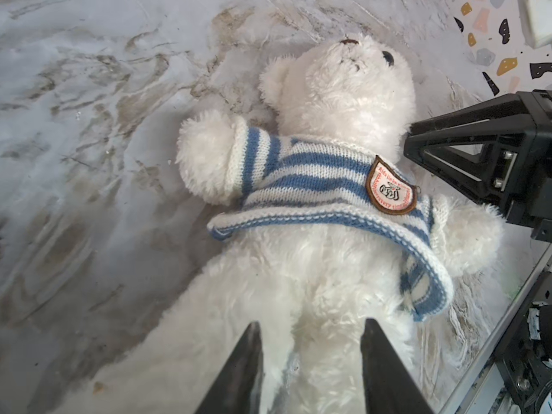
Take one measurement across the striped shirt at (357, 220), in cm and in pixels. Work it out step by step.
True size ≈ 12.1 cm
Edge pixels: (228, 168), (433, 252)
Size in pixels = √((433 − 228)² + (252 − 168)²) = 222 px
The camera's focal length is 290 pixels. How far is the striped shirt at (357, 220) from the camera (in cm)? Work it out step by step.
Distance from the camera = focal length × true size / size in pixels = 290 × 12.1 / 222 = 15.8 cm
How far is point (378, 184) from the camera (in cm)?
17.0
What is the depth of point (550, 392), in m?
0.350
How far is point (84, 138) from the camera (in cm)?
18.4
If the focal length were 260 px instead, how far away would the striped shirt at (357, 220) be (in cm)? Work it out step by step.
Distance from the camera = focal length × true size / size in pixels = 260 × 12.1 / 222 = 14.2 cm
